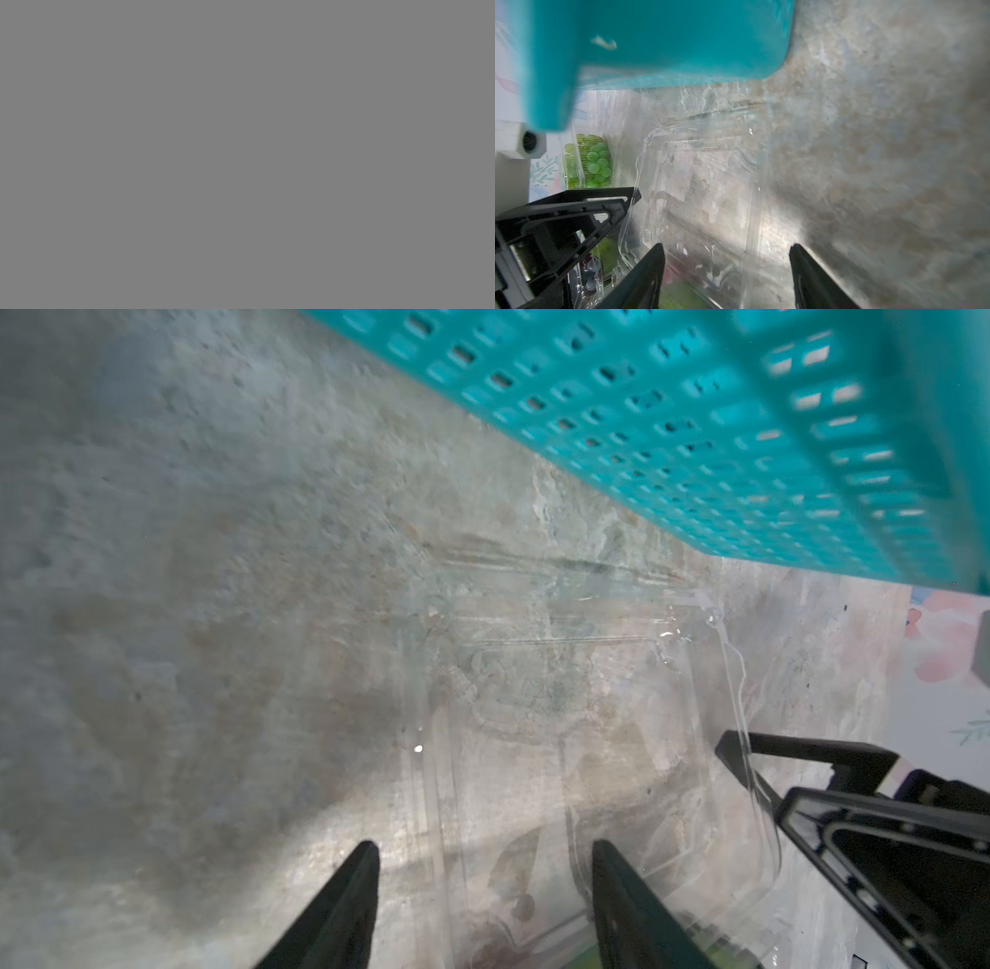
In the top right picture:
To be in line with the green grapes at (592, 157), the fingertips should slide 294 millimeters to the left.
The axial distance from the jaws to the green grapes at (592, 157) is 256 millimeters.
